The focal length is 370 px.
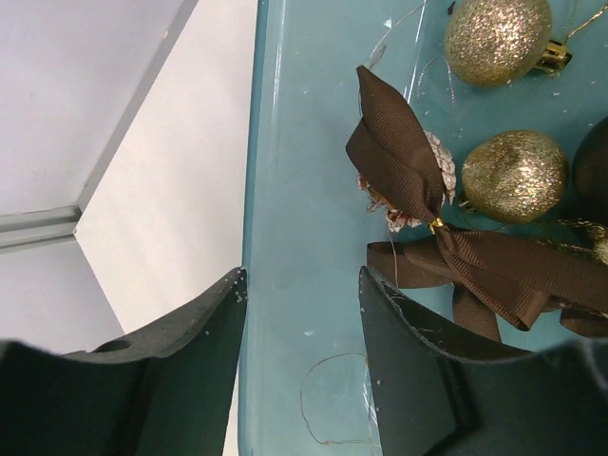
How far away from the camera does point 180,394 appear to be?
0.073 m

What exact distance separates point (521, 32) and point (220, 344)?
14.8cm

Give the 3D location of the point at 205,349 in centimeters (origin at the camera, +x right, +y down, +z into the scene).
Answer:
(-2.4, 2.8, 8.9)

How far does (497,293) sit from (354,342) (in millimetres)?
106

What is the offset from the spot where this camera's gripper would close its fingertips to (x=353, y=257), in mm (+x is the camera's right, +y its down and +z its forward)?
(29, -2, 71)

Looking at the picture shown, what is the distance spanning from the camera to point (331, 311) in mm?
236

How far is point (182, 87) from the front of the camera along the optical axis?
0.917 feet

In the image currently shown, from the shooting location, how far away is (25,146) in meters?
0.316

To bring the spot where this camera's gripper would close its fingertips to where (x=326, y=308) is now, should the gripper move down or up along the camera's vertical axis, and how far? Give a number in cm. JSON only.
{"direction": "down", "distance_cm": 3.2}

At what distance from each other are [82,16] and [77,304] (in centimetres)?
28.9

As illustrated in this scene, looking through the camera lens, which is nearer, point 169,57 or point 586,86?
point 586,86

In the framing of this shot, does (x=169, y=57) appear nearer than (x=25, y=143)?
Yes

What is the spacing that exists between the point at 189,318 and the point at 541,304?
5.04 inches

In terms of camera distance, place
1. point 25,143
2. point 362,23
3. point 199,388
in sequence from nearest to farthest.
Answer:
point 199,388 < point 362,23 < point 25,143

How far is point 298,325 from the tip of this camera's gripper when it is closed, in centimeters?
11.2

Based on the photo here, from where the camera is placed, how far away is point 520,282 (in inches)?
5.54

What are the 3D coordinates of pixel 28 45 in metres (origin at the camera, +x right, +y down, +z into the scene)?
(-0.186, -0.124, 0.246)

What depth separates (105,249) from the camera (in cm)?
38.4

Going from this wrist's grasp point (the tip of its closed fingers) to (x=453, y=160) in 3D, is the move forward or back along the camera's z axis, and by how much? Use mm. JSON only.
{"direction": "forward", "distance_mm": 26}

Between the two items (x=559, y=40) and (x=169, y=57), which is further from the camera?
(x=169, y=57)

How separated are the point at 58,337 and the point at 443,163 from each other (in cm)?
40.4

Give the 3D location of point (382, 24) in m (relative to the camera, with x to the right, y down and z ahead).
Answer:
(0.038, -0.103, 0.184)

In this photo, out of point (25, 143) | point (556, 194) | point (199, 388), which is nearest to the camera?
point (199, 388)

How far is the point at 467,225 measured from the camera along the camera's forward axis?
17.3cm

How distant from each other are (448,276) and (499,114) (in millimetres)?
75

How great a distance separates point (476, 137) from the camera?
169mm

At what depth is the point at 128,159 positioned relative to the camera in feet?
1.100
